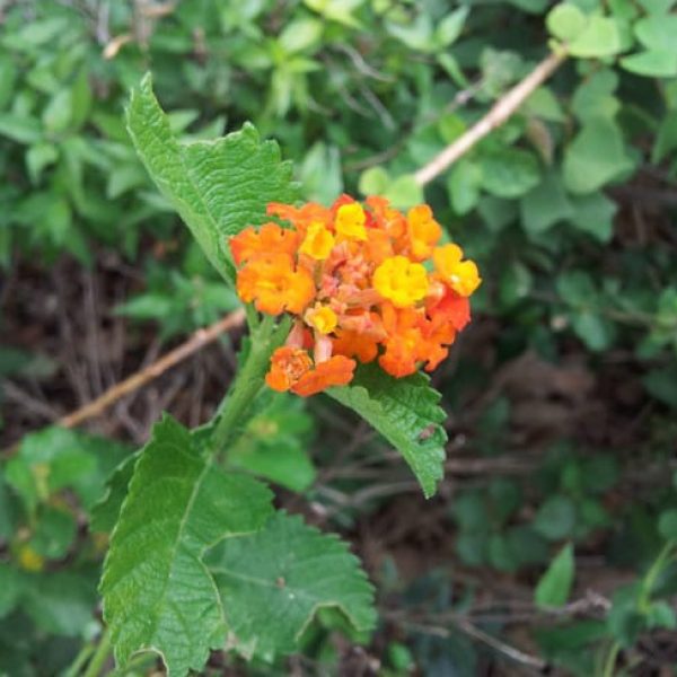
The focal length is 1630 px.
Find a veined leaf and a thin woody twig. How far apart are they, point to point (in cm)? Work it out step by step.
Veined leaf: at (209, 175), depth: about 21.3 cm
Thin woody twig: at (154, 370), depth: about 29.5 cm
Gap in the image plane: about 3.2 cm
Depth gap = 29.5 - 21.3 = 8.2 cm
Straight-line distance = sqrt(gap in the image plane^2 + depth gap^2) = sqrt(3.2^2 + 8.2^2) = 8.8 cm
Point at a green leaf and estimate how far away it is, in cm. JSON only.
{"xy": [174, 550], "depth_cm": 20.9}
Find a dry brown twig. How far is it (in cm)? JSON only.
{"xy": [423, 177], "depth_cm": 28.8}
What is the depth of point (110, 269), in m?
0.40
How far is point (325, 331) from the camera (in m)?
0.19
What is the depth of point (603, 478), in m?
0.34
